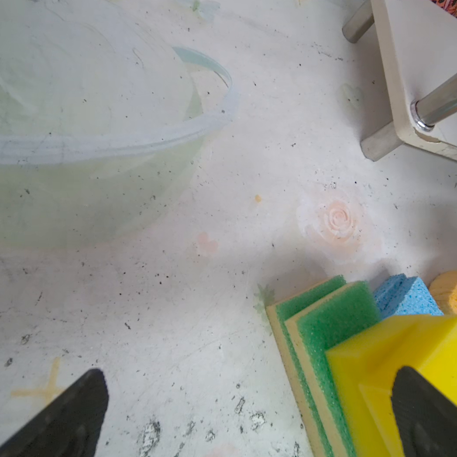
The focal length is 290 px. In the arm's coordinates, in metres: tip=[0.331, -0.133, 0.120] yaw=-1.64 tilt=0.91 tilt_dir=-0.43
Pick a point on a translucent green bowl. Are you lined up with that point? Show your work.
Translucent green bowl: pixel (25, 125)
Going straight down, the gripper lands at: (176, 365)
Offset right in the picture ~ -0.109 m
Offset up in the picture ~ 0.134 m
Picture right, in the arm's axes = (cos(yaw), sin(yaw)) = (cos(-1.64), sin(-1.64)) = (-0.069, -0.998)
Picture up, in the arm's axes = (-sin(yaw), cos(yaw)) = (0.998, -0.069)
Move = offset right * picture right + offset up * picture up = -0.109 * (-0.069, -0.998) + 0.134 * (0.998, -0.069) = (0.141, 0.100) m
New position = tip + move = (0.331, -0.133) + (0.141, 0.100) = (0.472, -0.033) m
Distance to move = sqrt(0.141**2 + 0.100**2) = 0.173 m
Lined up (within 0.02 m)? 0.173 >= 0.02, so no
